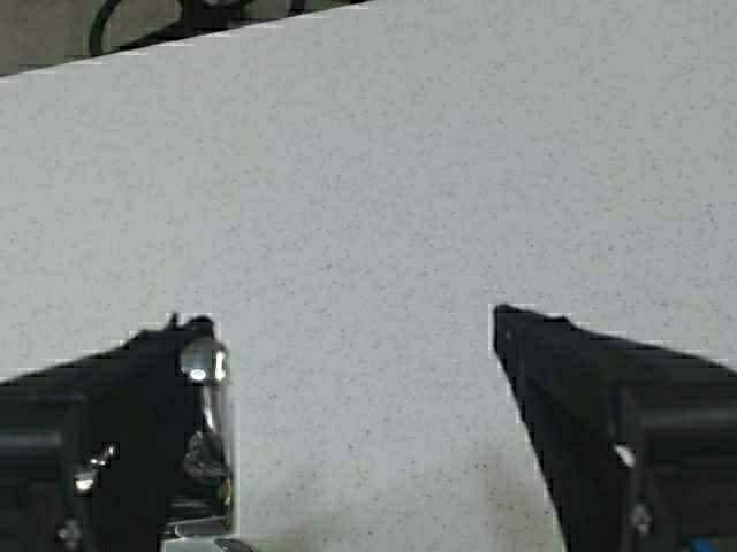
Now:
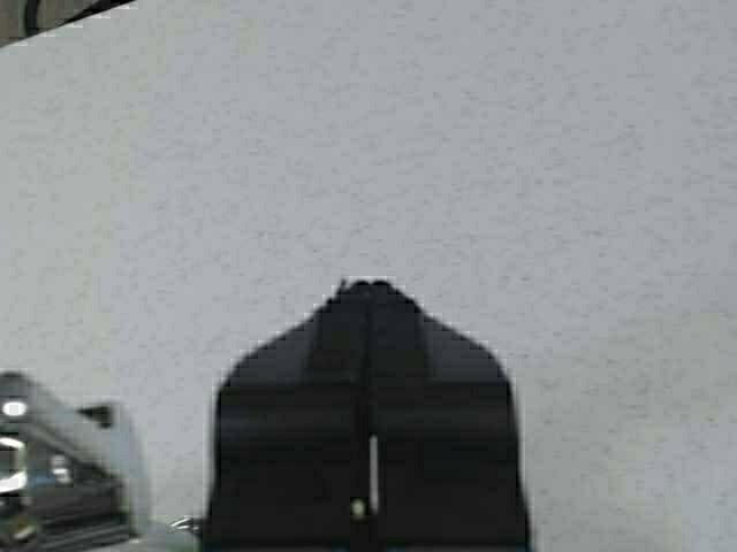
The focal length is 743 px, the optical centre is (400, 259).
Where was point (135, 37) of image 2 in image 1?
[152, 94]
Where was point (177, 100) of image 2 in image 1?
[188, 157]
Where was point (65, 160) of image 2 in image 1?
[73, 205]
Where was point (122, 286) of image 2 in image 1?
[118, 332]
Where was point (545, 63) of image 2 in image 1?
[541, 149]
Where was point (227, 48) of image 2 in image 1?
[240, 112]
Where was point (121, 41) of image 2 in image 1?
[138, 98]
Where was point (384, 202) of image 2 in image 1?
[380, 269]
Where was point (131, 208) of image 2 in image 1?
[134, 257]
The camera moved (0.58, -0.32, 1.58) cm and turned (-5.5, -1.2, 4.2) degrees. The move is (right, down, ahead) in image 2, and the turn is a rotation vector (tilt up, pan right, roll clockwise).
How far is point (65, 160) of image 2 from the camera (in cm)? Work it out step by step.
Match in image 1: (73, 205)
Lens distortion: small
With the camera's turn undone = (73, 205) rotated by (5.5, 1.2, -4.2) degrees = (83, 157)
Shift in x = 83 - 65 = 18 px
Pixels from centre = 83 - 400 = -317 px
Depth = (focal length · move right - pixels from centre · move ahead) / shift = (743 · 0.58 - (-317) · 1.58) / 18 = (430.94 - (-500.86)) / 18 = 931.8 / 18 = 51.8 cm
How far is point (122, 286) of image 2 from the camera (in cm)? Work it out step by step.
Match in image 1: (118, 332)
Lens distortion: small
With the camera's turn undone = (118, 332) rotated by (5.5, 1.2, -4.2) degrees = (141, 280)
Shift in x = 141 - 122 = 19 px
Pixels from centre = 141 - 400 = -259 px
Depth = (focal length · move right - pixels from centre · move ahead) / shift = (743 · 0.58 - (-259) · 1.58) / 19 = (430.94 - (-409.22)) / 19 = 840.16 / 19 = 44.2 cm
